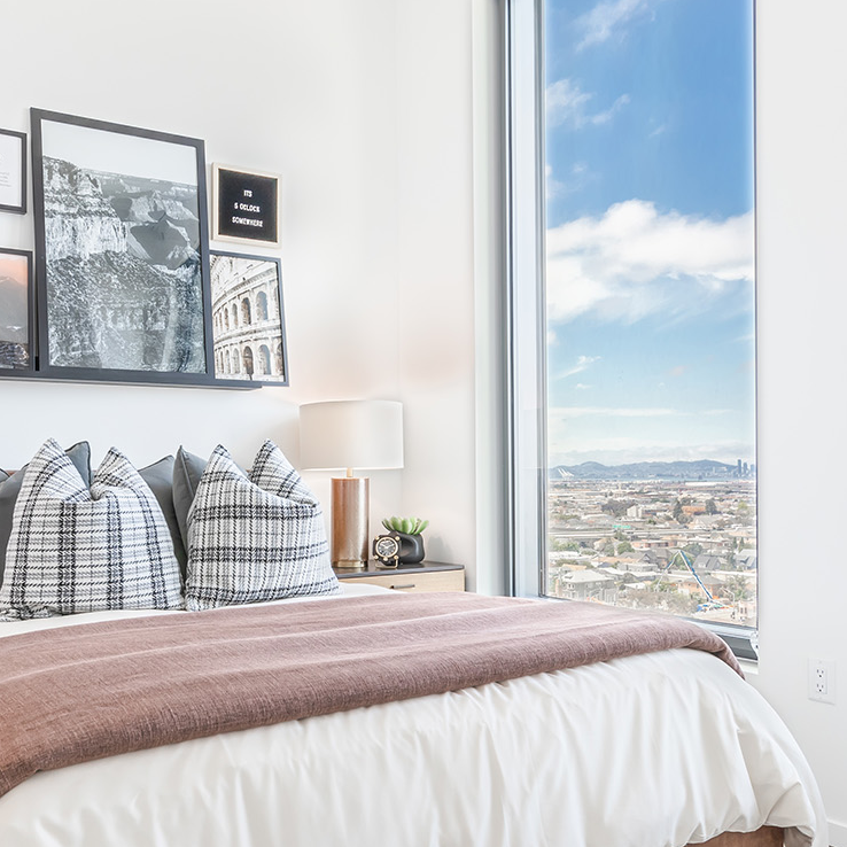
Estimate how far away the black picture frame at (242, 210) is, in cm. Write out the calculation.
Edges: (247, 170), (247, 244)
True size ≈ 29.6 cm
Size in pixels = 244 - 170 = 74 px
Focal length ≈ 950 px
Distance from the camera = focal length × true size / size in pixels = 950 × 29.6 / 74 = 380.0 cm
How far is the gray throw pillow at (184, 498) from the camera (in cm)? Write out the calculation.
Edges: (204, 460), (181, 545)
True size ≈ 26.1 cm
Size in pixels = √((204 - 181)² + (545 - 460)²) = 88 px
Distance from the camera = focal length × true size / size in pixels = 950 × 26.1 / 88 = 281.8 cm
